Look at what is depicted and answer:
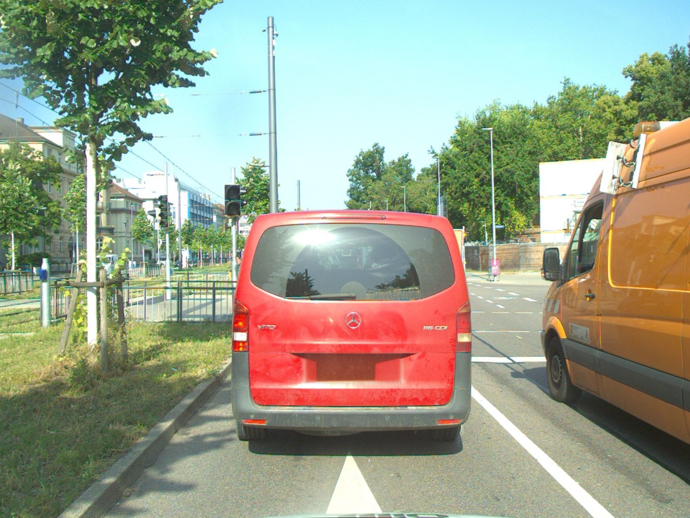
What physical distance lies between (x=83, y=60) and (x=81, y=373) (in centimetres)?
325

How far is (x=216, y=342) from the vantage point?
11.5 metres

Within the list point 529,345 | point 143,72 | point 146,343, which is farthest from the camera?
point 529,345

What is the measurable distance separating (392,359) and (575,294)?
3038mm

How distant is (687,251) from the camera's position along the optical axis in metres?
4.90

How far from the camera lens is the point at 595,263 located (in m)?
7.34

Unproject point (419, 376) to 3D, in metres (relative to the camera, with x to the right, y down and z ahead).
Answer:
(0.53, 0.80, 4.99)

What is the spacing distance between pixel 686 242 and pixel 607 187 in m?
1.35

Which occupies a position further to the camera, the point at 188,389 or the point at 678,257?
the point at 188,389

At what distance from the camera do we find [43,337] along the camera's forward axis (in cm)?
1230

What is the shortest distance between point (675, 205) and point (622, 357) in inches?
54.8

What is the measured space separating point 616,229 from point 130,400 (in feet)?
16.0

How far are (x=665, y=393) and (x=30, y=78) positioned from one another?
732cm

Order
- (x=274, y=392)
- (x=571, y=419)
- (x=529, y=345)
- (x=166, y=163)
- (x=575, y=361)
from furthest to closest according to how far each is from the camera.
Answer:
(x=166, y=163) → (x=529, y=345) → (x=575, y=361) → (x=571, y=419) → (x=274, y=392)

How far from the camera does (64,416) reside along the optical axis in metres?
6.32

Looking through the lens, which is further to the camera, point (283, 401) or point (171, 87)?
point (171, 87)

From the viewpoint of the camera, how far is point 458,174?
240 feet

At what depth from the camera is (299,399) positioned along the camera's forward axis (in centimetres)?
489

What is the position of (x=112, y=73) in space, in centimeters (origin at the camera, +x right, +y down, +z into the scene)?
(-312, -238, 941)

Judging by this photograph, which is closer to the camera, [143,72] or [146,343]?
[143,72]

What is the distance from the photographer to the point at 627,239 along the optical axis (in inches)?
233

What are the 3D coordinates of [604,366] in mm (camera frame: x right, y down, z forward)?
(2391, 941, 6387)

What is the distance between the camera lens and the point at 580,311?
7.00 meters
